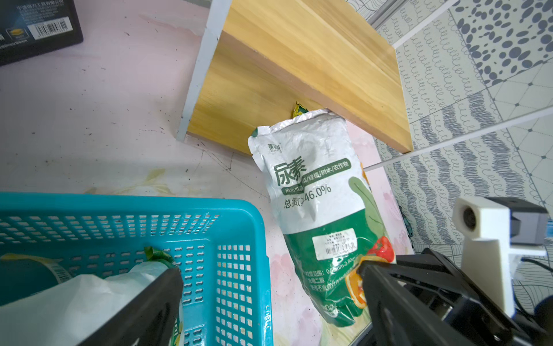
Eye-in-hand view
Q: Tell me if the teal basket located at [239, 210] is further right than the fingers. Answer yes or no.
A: no
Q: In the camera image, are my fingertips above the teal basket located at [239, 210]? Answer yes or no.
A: no
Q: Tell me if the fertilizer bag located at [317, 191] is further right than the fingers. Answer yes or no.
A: yes
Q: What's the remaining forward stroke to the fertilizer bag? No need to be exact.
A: 9cm
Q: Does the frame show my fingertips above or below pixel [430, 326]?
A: above
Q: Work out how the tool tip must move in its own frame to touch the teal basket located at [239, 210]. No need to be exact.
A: left 4cm; down 6cm; forward 12cm
